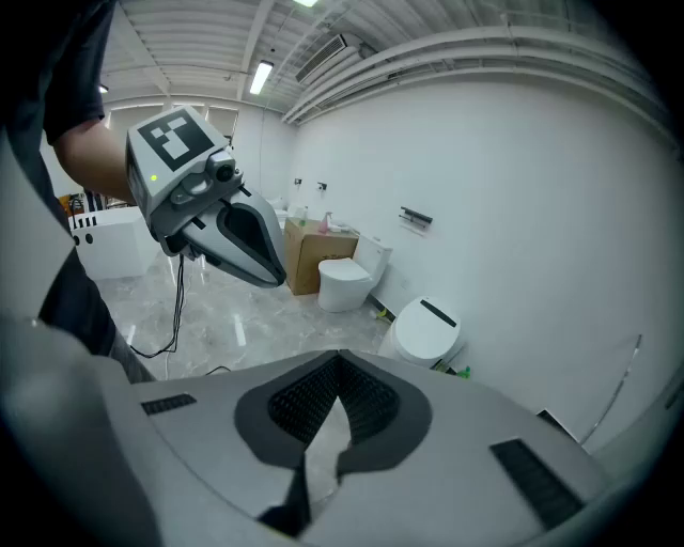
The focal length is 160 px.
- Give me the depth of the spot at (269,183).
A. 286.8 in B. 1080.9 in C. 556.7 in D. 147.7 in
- D.
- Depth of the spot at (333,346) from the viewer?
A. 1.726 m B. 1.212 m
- B.
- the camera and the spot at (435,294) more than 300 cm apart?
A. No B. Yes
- A.
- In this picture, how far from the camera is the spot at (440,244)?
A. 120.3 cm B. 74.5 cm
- A.
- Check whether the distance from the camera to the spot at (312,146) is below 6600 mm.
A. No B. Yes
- B.
